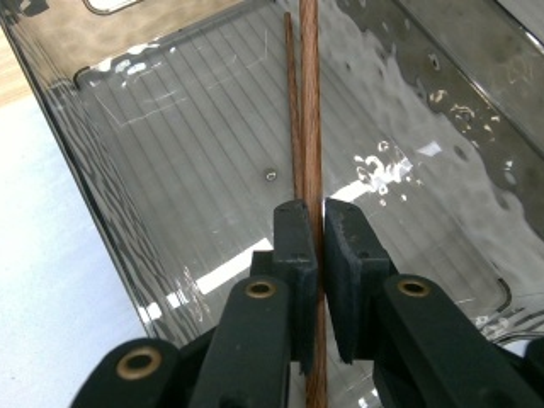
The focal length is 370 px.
[request] For this image, determine the depth of the surface at (62, 53). Report lengths in centimetres. Use a full sentence.
[reply] In camera coordinates, the surface at (62, 53) has a depth of 22.4 cm.
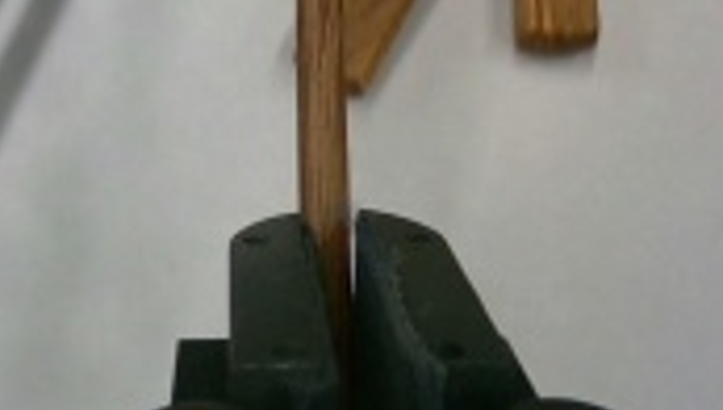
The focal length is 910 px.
[request] For this image, determine the depth of the surface at (361, 190). Report lengths in centimetres. Use a full sentence.
[reply] In camera coordinates, the surface at (361, 190) has a depth of 18.4 cm.
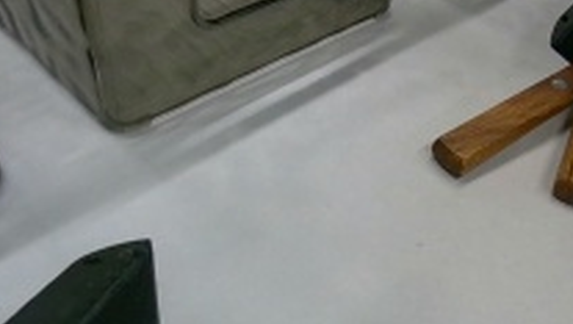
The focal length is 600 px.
[request] For this image, determine the depth of the surface at (76, 76). Report lengths in centimetres. Use a full sentence.
[reply] In camera coordinates, the surface at (76, 76) has a depth of 21.7 cm.
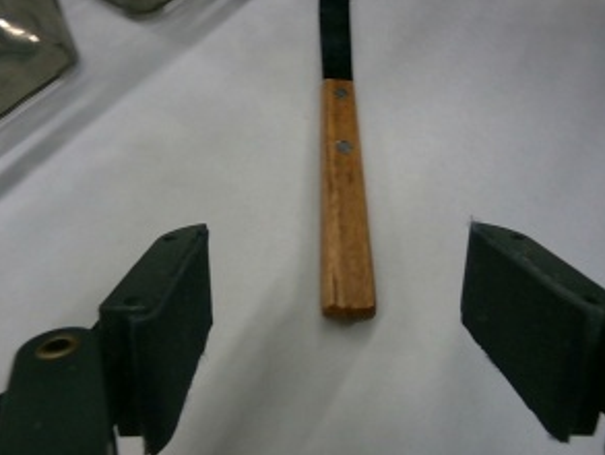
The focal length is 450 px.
[request] For this image, determine the depth of the surface at (422, 44). Report lengths in centimetres. Use a full sentence.
[reply] In camera coordinates, the surface at (422, 44) has a depth of 20.9 cm.
